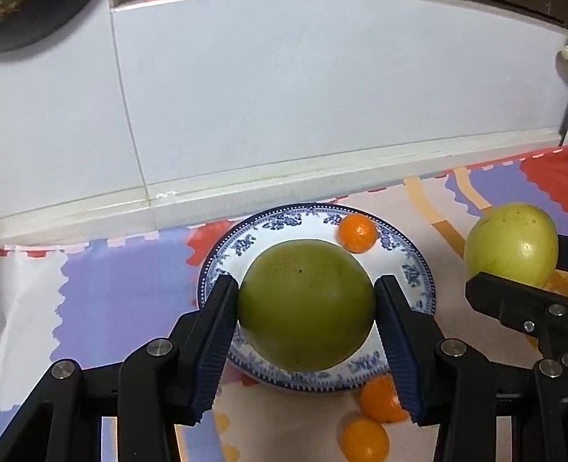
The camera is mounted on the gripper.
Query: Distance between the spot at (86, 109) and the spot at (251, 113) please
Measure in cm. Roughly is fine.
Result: Straight-line distance, the spot at (86, 109) to the spot at (251, 113): 17 centimetres.
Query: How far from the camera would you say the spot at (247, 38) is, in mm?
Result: The depth of the spot at (247, 38) is 274 millimetres.
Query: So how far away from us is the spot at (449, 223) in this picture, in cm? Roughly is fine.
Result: The distance between the lens and the spot at (449, 223) is 38 centimetres.
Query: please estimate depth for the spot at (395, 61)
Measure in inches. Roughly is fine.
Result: The depth of the spot at (395, 61) is 13 inches.
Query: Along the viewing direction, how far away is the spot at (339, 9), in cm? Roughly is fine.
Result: The distance from the camera to the spot at (339, 9) is 28 centimetres.
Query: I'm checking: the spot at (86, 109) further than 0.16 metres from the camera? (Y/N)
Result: Y.
